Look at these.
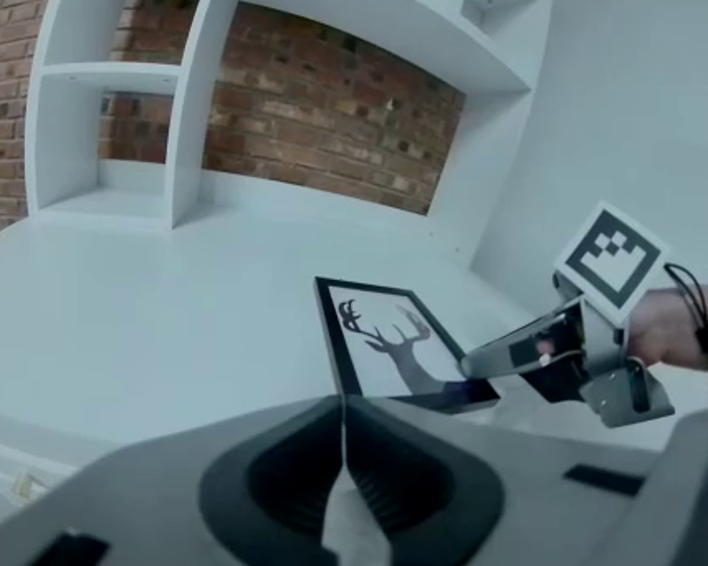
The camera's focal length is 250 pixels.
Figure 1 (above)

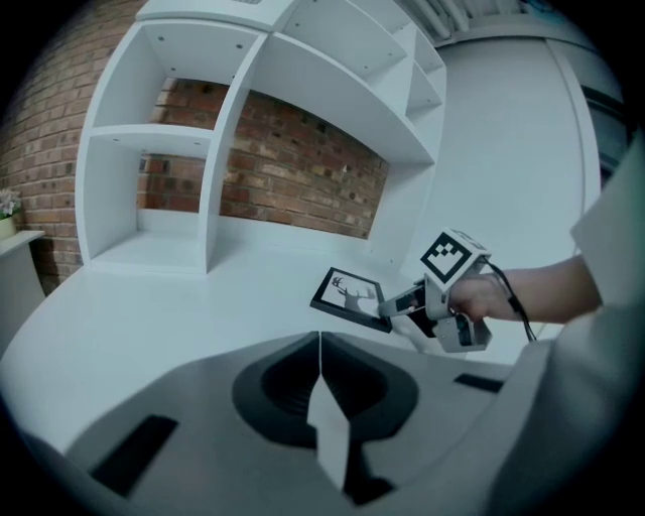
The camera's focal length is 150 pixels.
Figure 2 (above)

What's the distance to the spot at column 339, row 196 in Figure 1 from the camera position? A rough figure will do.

666 mm.

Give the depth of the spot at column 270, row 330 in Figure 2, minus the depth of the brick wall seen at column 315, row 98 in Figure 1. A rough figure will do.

-395 mm.

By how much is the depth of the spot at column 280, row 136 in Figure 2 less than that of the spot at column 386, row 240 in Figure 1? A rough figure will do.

193 mm.

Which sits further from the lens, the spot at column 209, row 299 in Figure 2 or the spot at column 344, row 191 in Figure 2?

The spot at column 344, row 191 in Figure 2.

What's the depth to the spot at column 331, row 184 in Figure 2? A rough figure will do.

657 mm.

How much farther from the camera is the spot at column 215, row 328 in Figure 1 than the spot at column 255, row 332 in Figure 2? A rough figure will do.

30 mm.

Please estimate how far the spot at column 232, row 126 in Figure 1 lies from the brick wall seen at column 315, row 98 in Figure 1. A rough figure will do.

238 mm.

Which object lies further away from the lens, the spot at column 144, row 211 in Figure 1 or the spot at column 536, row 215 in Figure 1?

The spot at column 536, row 215 in Figure 1.

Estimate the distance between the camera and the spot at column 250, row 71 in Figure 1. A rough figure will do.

492 mm.

